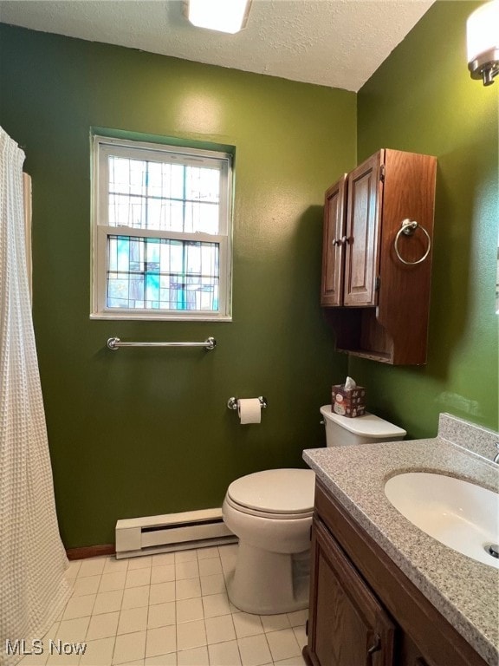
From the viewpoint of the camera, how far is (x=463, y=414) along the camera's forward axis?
113 cm

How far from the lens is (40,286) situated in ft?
4.92

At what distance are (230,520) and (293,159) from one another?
1.77m

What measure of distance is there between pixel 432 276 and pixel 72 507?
195 cm

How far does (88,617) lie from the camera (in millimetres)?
1295

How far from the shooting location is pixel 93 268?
1609mm

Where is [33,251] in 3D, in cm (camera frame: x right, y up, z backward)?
(-99, 37, -148)

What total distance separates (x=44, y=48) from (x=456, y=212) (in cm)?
190

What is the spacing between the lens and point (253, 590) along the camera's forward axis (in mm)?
1335

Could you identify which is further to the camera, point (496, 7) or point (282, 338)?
point (282, 338)

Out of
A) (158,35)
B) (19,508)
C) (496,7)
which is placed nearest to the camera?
(496,7)

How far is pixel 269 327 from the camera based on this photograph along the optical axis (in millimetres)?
1756

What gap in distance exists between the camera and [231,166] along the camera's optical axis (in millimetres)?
1753

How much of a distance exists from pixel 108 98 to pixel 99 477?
1834 mm

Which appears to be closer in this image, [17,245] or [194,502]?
[17,245]

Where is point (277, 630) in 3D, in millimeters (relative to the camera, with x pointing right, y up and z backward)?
(110, -1166, -1265)

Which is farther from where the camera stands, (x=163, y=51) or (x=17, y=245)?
(x=163, y=51)

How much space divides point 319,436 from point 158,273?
1274mm

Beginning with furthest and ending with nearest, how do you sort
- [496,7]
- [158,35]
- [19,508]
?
[158,35]
[19,508]
[496,7]

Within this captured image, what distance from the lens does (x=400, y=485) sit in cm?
92

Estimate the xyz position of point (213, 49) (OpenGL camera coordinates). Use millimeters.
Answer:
(-169, 1330, -1518)

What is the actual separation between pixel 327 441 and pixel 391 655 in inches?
40.4

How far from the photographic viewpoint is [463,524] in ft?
2.90
